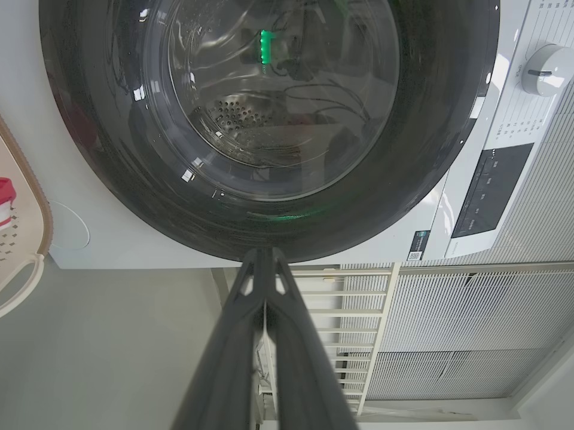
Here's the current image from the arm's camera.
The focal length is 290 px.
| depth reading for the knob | 31 cm. |
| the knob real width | 5 cm. |
